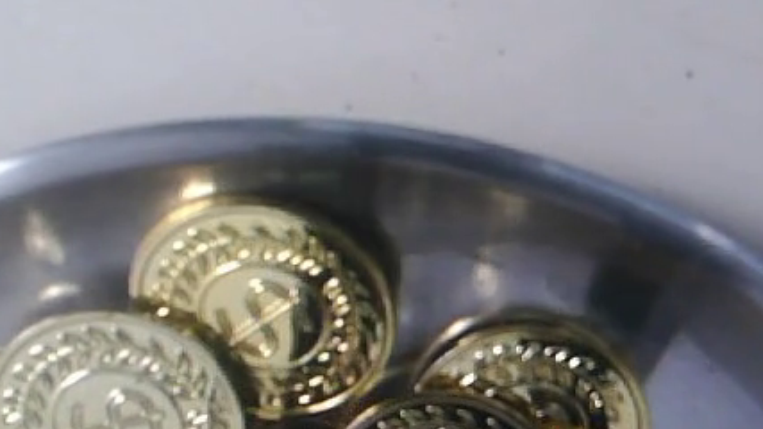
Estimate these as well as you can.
What would you say the width of the gold coin at (272,276) is? Tell me briefly.
=> 2.2 cm wide.
Work out how long the gold coin at (272,276) is. Tell me briefly.
=> About 3.4 cm, I think.
